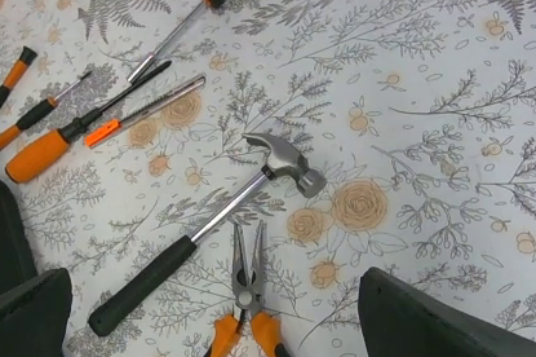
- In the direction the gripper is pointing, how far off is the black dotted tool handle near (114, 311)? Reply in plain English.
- In the pointing direction, the distance still to close between the jaws and the black dotted tool handle near (114, 311) is 4.5 inches.
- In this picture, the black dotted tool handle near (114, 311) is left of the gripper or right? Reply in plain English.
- The black dotted tool handle near (114, 311) lies to the gripper's left.
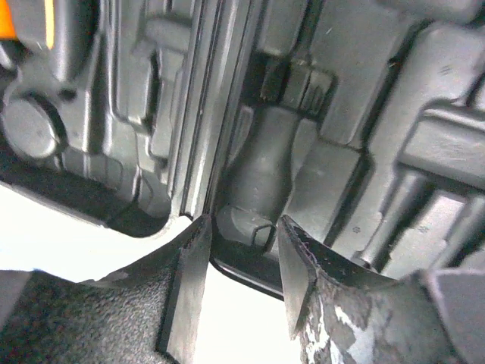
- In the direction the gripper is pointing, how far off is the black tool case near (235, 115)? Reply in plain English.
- In the pointing direction, the distance still to close between the jaws and the black tool case is 1.1 inches.
